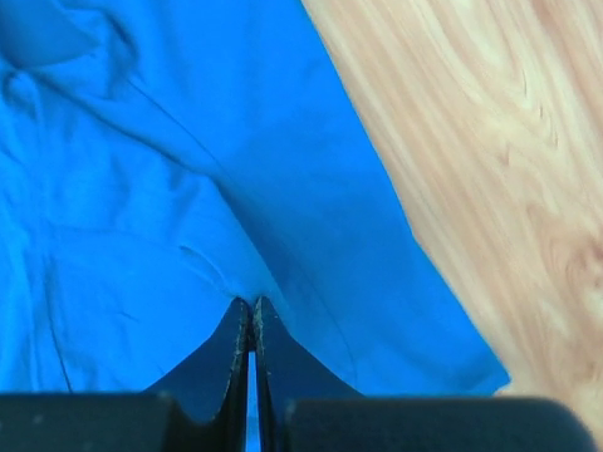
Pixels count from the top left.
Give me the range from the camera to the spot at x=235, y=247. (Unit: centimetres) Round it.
It's roughly 23 centimetres from the lens.

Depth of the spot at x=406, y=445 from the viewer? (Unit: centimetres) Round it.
Looks like 3 centimetres.

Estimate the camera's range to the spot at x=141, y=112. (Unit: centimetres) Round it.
That's 22 centimetres.

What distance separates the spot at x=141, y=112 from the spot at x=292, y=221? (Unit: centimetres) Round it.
Roughly 9 centimetres.

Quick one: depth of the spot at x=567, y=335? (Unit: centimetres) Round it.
I'd estimate 28 centimetres.

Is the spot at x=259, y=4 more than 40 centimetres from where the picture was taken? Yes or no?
No.

